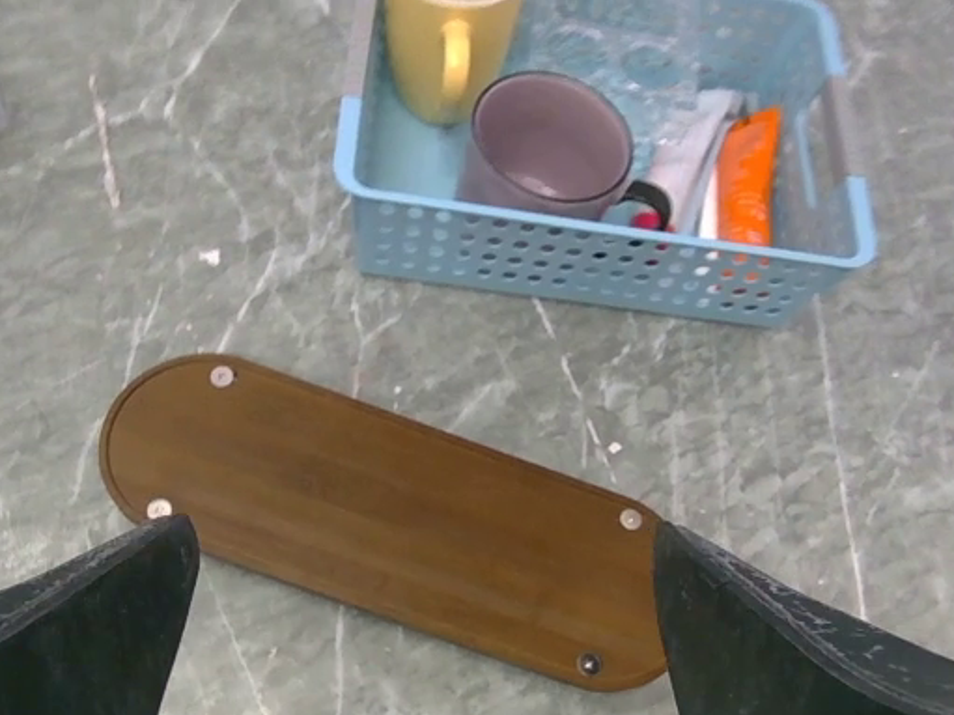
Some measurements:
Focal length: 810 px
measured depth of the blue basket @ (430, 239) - 0.440 meters
